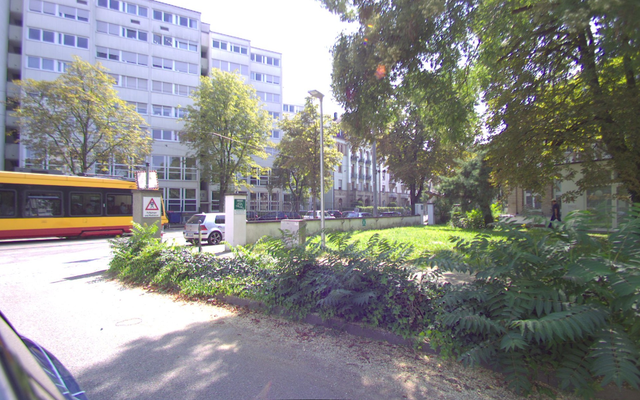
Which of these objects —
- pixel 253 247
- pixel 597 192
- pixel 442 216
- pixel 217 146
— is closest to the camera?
pixel 253 247

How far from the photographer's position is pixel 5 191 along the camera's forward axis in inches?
628

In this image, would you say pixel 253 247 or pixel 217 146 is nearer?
pixel 253 247

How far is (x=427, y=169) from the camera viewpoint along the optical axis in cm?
2974

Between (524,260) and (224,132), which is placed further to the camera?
(224,132)

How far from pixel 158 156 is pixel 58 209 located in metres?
23.5

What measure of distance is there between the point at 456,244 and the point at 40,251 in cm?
1491

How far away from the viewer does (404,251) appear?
8.90 m

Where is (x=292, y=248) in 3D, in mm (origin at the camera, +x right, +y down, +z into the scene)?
(-702, 1468, 10157)

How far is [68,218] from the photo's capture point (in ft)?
56.1

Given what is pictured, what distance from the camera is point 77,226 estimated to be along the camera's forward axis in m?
17.4

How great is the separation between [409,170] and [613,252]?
2738 cm

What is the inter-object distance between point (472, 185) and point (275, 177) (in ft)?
117

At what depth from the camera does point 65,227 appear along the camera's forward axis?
1702cm

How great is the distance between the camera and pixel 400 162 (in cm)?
3371

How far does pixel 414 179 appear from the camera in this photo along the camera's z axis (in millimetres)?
30125

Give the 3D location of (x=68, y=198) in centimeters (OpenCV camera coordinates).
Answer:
(-1275, -3, 1721)

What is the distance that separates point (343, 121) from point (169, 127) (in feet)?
125

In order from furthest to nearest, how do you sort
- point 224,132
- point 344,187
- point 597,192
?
point 344,187 > point 224,132 > point 597,192

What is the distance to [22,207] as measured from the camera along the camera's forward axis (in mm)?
15988

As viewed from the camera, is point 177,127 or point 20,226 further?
point 177,127

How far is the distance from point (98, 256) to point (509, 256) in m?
12.3

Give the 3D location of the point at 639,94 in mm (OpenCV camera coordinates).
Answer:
(8251, -2576, 8447)
